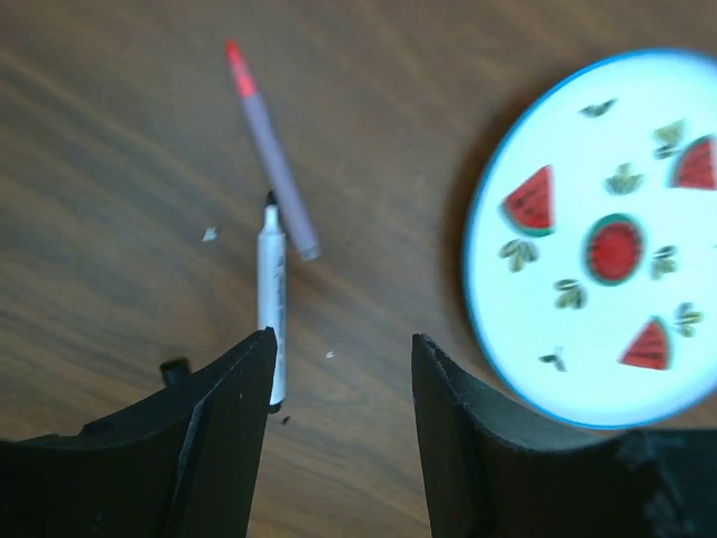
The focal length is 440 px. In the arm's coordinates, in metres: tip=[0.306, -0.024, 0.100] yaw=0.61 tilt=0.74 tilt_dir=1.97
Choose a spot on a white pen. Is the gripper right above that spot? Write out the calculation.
White pen: pixel (271, 303)
Going straight down, the gripper lands at: (318, 300)
Offset right in the picture: about -0.024 m
Offset up in the picture: about 0.001 m
Picture right, in the arm's axes = (cos(yaw), sin(yaw)) = (cos(0.61), sin(0.61)) = (0.820, 0.573)
Picture up, in the arm's axes = (-sin(yaw), cos(yaw)) = (-0.573, 0.820)
Move = offset right * picture right + offset up * picture up = -0.024 * (0.820, 0.573) + 0.001 * (-0.573, 0.820) = (-0.020, -0.013) m
New position = tip + move = (0.306, -0.024) + (-0.020, -0.013) = (0.286, -0.037) m
Length of the move = sqrt((-0.020)^2 + (-0.013)^2) = 0.024 m
Lined up (within 0.02 m)? 0.024 >= 0.02, so no
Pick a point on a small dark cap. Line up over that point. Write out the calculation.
Small dark cap: pixel (174, 368)
Going straight down, the gripper lands at: (318, 300)
Offset right in the picture: about -0.073 m
Offset up in the picture: about -0.032 m
Picture right, in the arm's axes = (cos(yaw), sin(yaw)) = (cos(0.61), sin(0.61)) = (0.820, 0.573)
Picture up, in the arm's axes = (-sin(yaw), cos(yaw)) = (-0.573, 0.820)
Move = offset right * picture right + offset up * picture up = -0.073 * (0.820, 0.573) + (-0.032) * (-0.573, 0.820) = (-0.042, -0.068) m
New position = tip + move = (0.306, -0.024) + (-0.042, -0.068) = (0.264, -0.092) m
Length of the move = sqrt((-0.042)^2 + (-0.068)^2) = 0.080 m
Already lined up (within 0.02 m)? 0.080 >= 0.02, so no
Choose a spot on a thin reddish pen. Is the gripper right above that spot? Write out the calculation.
Thin reddish pen: pixel (269, 146)
Going straight down, the gripper lands at: (318, 300)
Offset right in the picture: about -0.023 m
Offset up in the picture: about 0.076 m
Picture right, in the arm's axes = (cos(yaw), sin(yaw)) = (cos(0.61), sin(0.61)) = (0.820, 0.573)
Picture up, in the arm's axes = (-sin(yaw), cos(yaw)) = (-0.573, 0.820)
Move = offset right * picture right + offset up * picture up = -0.023 * (0.820, 0.573) + 0.076 * (-0.573, 0.820) = (-0.062, 0.049) m
New position = tip + move = (0.306, -0.024) + (-0.062, 0.049) = (0.244, 0.025) m
Length of the move = sqrt((-0.062)^2 + 0.049^2) = 0.079 m
Lined up (within 0.02 m)? 0.079 >= 0.02, so no
